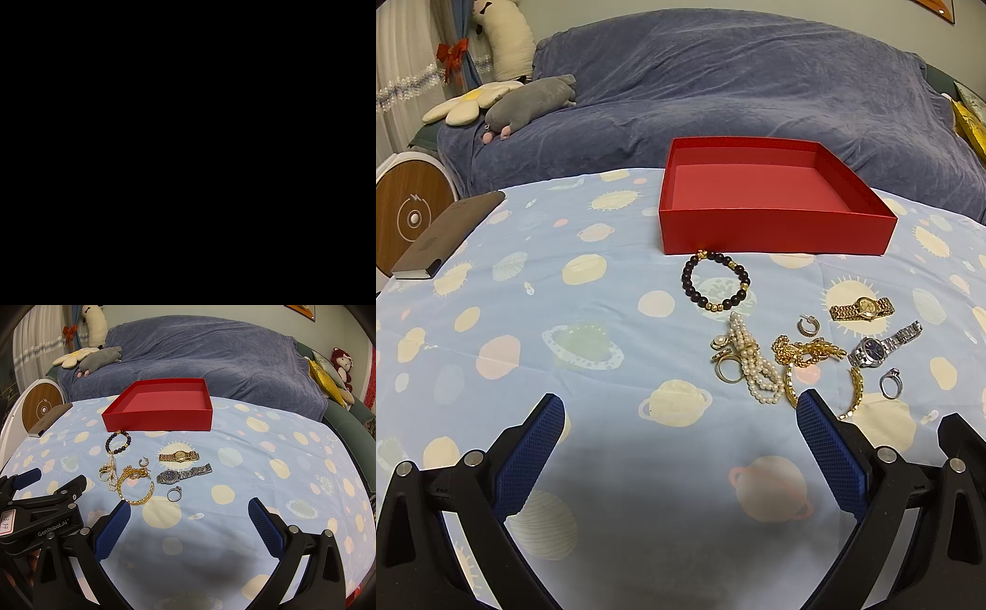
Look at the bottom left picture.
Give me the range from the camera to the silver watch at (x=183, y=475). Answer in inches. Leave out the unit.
8.6

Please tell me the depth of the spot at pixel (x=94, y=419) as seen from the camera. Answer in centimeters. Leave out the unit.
34.4

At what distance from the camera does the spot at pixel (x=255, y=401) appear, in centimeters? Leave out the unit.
77.1

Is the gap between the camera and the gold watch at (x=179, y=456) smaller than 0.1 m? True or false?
False.

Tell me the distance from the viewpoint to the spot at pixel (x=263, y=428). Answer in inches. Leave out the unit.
12.6

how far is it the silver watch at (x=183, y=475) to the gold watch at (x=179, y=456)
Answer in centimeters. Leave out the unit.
4.0

